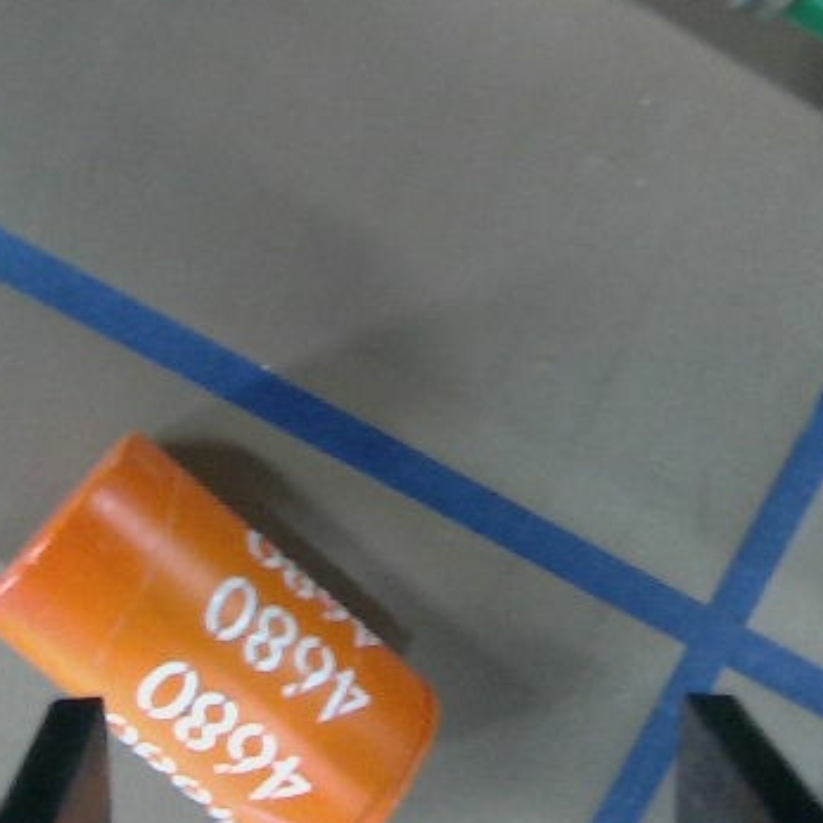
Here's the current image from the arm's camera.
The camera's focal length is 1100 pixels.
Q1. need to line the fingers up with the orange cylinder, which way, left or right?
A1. left

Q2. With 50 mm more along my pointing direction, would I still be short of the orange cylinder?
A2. no

